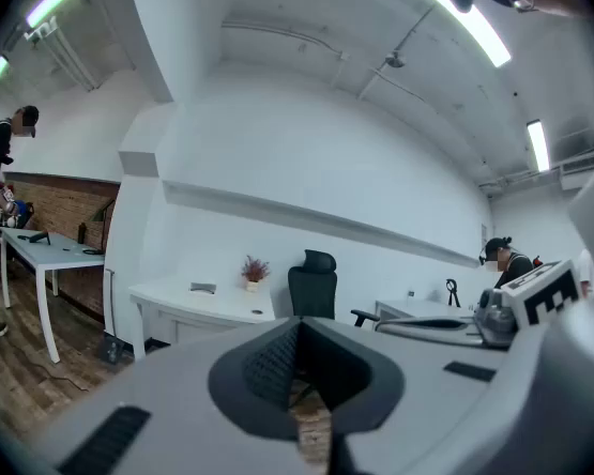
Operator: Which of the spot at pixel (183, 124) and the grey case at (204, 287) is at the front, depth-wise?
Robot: the grey case at (204, 287)
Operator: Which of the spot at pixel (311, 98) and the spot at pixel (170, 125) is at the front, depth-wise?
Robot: the spot at pixel (170, 125)
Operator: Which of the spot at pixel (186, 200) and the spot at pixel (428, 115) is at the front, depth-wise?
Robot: the spot at pixel (186, 200)
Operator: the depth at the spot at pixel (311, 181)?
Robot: 131 centimetres
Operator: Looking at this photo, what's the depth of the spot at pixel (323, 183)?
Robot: 133 centimetres
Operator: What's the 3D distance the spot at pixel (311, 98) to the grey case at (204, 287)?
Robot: 196 centimetres
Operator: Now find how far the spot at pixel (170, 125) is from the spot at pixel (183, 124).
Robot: 19 centimetres
